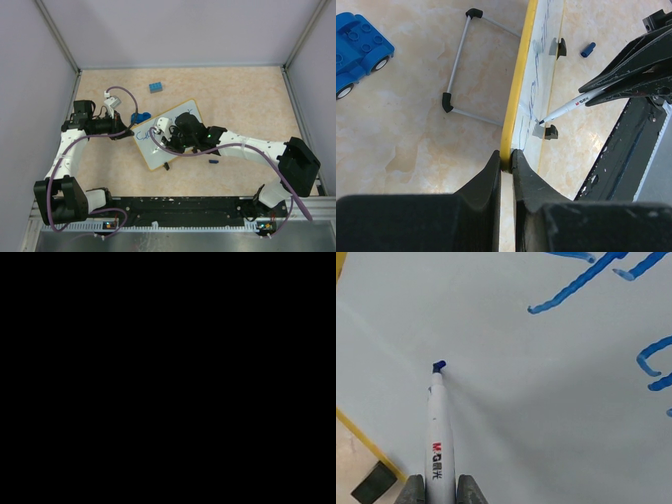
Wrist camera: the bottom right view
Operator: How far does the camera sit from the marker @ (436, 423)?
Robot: 0.151 metres.
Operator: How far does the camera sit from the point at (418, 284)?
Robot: 0.164 metres.
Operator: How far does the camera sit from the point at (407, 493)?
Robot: 0.112 metres.
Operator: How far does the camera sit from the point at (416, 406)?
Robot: 0.196 metres.
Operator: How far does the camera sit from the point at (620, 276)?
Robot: 0.131 metres.
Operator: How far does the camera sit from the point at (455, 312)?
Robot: 0.163 metres.
